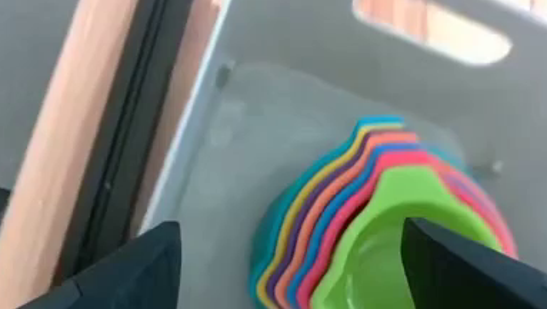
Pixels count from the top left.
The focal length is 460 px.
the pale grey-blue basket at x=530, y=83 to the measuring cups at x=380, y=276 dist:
3.8 inches.
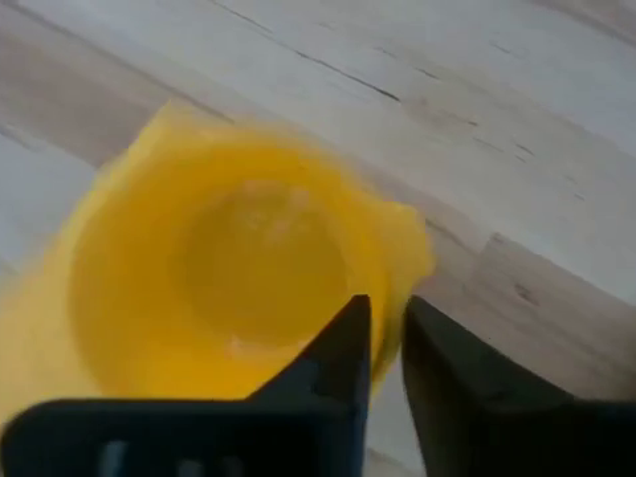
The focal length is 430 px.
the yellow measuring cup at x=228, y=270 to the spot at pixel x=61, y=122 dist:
3.0 inches.
